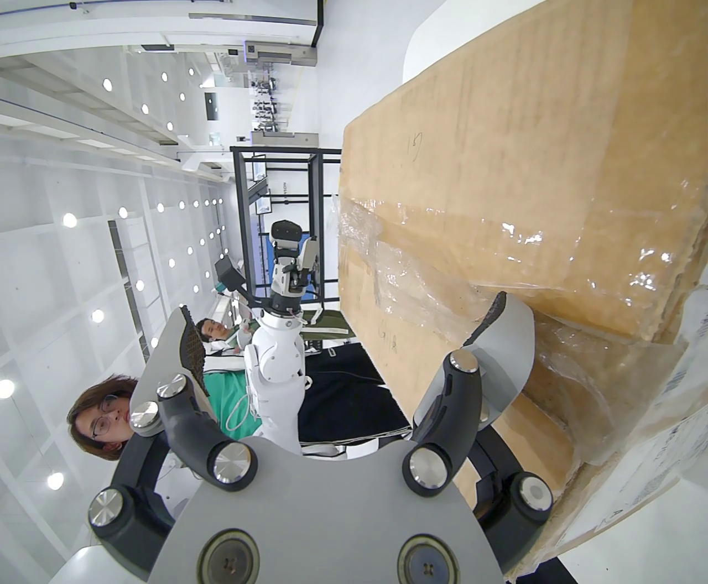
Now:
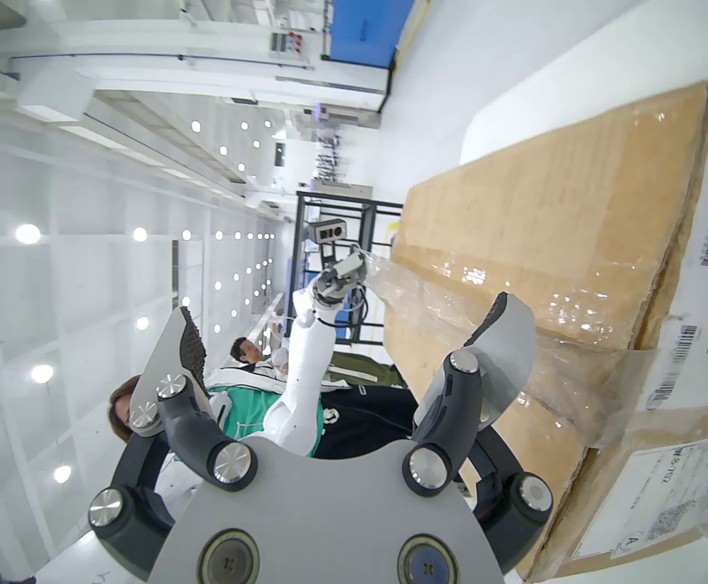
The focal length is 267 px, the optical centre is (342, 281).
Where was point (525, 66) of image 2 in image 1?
out of view
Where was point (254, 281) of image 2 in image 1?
[210, 252]
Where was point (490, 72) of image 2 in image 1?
out of view
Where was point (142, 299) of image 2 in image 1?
[90, 291]
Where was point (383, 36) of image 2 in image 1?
out of view
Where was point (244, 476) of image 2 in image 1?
on the gripper
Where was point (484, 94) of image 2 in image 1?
[427, 16]
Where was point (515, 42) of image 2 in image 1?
out of view
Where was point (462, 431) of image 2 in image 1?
on the gripper
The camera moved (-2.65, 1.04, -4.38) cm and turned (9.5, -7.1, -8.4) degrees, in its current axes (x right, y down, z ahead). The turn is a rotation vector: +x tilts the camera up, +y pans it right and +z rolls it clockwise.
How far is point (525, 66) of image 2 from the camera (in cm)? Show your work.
Same point in image 1: out of view, so can't triangulate
Depth ≈ 121.3 cm
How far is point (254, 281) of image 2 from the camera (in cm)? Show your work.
Same point in image 1: (210, 252)
Lens distortion: small
Corrected for the turn = (210, 252) rotated by (-9.5, 7.1, 8.4) degrees = (252, 281)
Disparity in x = 252 - 254 = -2 px, too small to triangulate
Depth ≈ 646.3 cm
